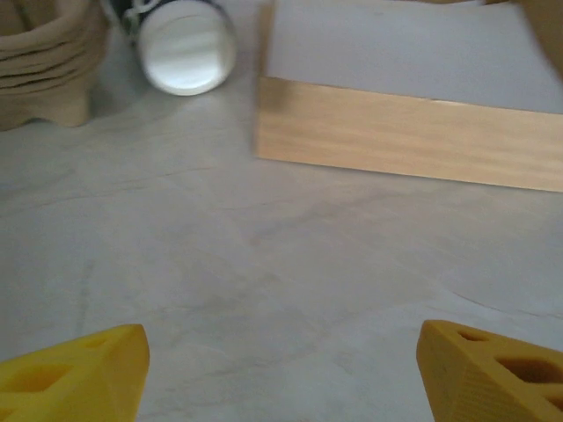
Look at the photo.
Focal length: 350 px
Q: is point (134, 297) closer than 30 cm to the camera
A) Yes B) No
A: A)
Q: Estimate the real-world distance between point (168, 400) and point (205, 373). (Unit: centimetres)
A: 1.7 cm
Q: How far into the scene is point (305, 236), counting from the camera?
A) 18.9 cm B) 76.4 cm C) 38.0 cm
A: A)
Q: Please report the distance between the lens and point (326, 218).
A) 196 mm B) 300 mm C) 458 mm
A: A)
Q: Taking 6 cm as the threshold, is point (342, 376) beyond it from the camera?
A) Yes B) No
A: A)
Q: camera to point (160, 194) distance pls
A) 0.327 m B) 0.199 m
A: B)
